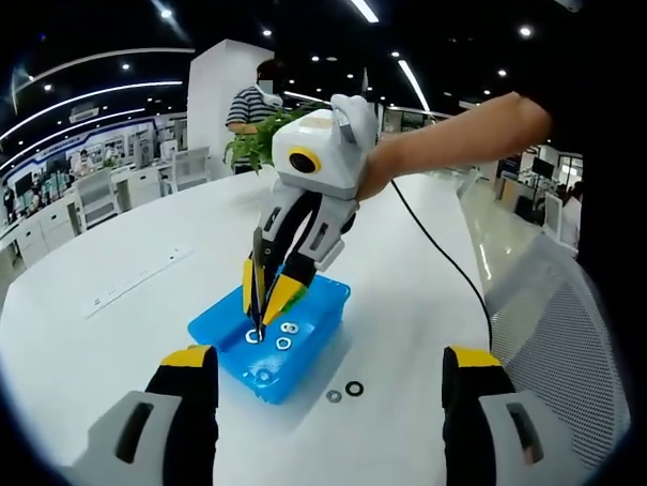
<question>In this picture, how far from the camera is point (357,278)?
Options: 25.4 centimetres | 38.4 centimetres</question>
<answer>38.4 centimetres</answer>
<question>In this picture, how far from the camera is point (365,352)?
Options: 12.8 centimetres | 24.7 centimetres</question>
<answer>24.7 centimetres</answer>
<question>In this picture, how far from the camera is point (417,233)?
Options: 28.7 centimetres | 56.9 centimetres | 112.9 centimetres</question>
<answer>56.9 centimetres</answer>
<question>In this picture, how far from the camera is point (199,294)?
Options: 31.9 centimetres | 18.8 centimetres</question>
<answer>31.9 centimetres</answer>
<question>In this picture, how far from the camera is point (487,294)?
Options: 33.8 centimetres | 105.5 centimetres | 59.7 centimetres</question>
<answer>33.8 centimetres</answer>
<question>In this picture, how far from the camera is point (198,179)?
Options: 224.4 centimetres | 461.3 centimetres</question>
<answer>224.4 centimetres</answer>
